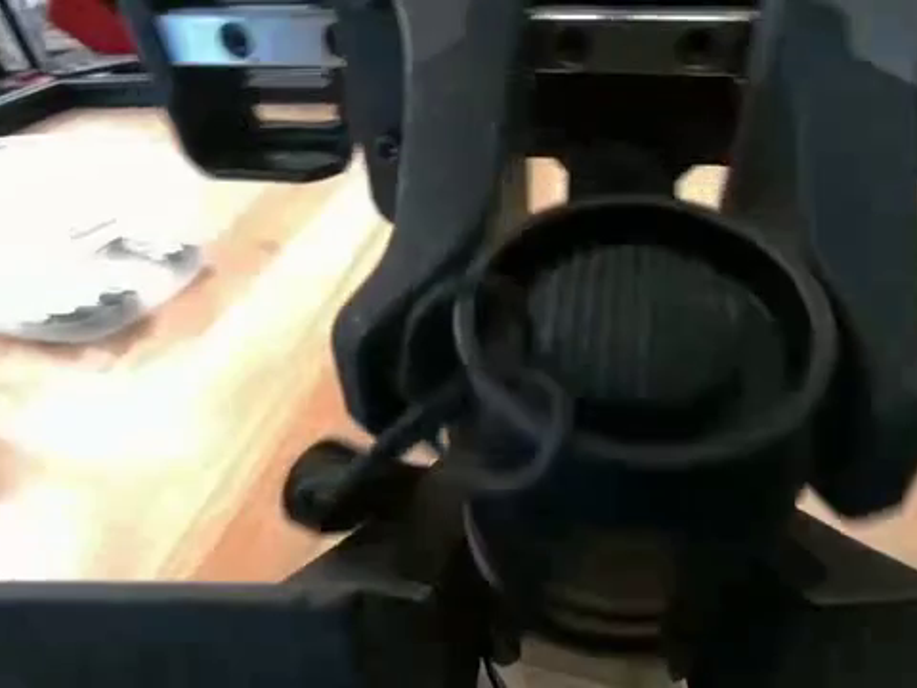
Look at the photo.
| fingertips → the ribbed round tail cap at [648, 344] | 5.9 cm |
